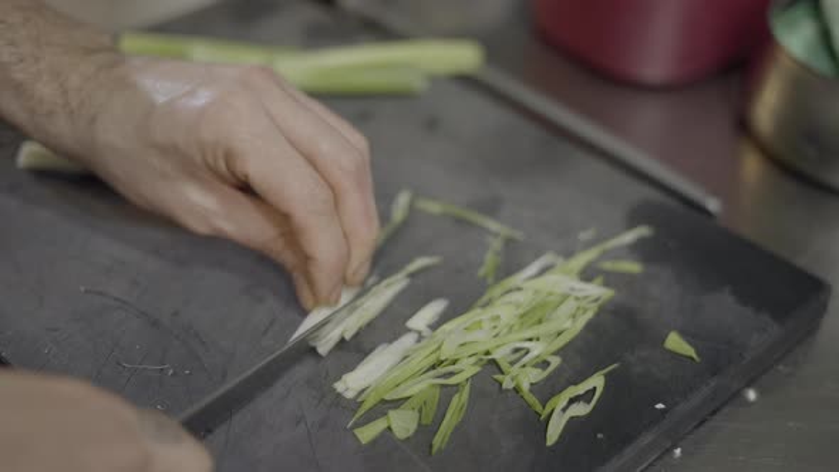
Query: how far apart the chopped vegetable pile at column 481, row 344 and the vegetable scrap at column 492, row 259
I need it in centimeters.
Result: about 5.7 cm
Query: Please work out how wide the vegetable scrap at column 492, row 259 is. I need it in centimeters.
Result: about 0.8 cm
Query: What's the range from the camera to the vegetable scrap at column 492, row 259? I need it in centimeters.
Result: about 58.1 cm
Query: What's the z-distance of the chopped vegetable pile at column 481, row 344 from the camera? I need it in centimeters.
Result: about 53.6 cm
